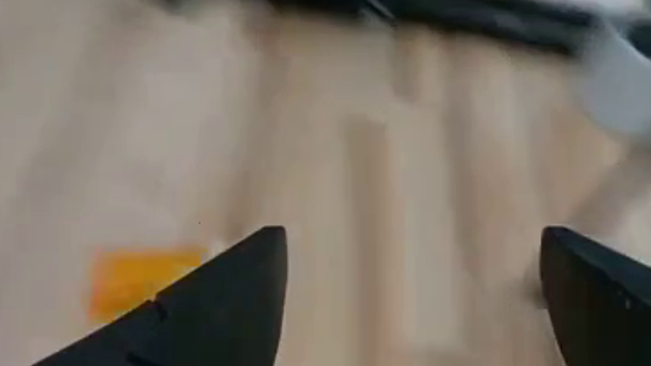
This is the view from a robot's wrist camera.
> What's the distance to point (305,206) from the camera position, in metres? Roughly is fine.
0.38 m, roughly.
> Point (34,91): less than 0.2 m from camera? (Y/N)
N.
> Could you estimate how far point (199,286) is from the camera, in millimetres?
It's roughly 80 mm from the lens.
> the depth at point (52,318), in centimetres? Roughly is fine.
Point (52,318) sits about 31 cm away.
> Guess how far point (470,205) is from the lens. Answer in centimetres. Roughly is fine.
Point (470,205) sits about 40 cm away.
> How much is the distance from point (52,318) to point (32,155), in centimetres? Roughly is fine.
It comes to 11 cm.
